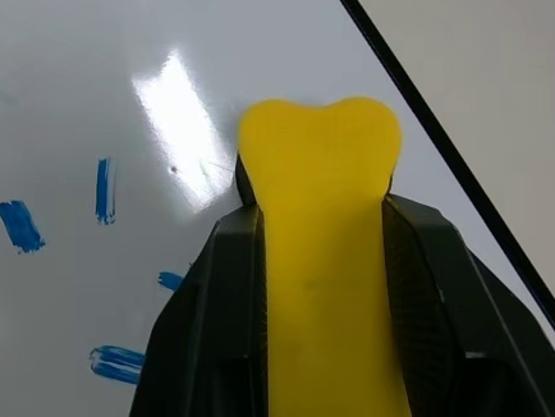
How far into the scene is the surface at (481, 407), counting from the camera? Give it in metres. -> 0.066 meters.
Which is the more distant of the surface at (499, 339) and the surface at (512, 233)? -> The surface at (512, 233).
distance from camera to the surface at (408, 46)? Give it in metres. -> 0.118 meters.
i need the depth for the surface at (454, 161)
Give it in metres. -> 0.113 meters.
Camera distance of the surface at (140, 202)? Give it in metres. -> 0.112 meters.
How far away does the surface at (193, 228) sit from the point where this was shot? Give it in metres. -> 0.112 meters.
